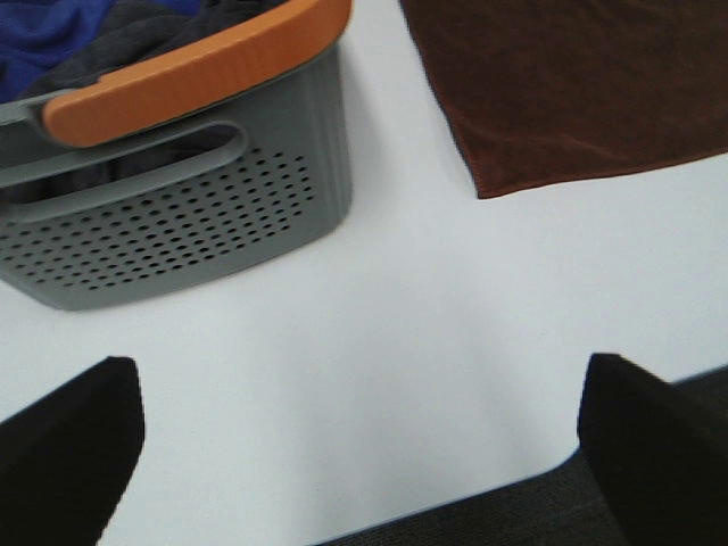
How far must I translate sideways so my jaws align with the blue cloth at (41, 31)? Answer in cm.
21.4cm to the left

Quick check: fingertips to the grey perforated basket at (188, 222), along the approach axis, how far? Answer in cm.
20.0cm

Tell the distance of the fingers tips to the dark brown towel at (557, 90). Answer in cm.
40.2cm

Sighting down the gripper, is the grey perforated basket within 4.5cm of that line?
no

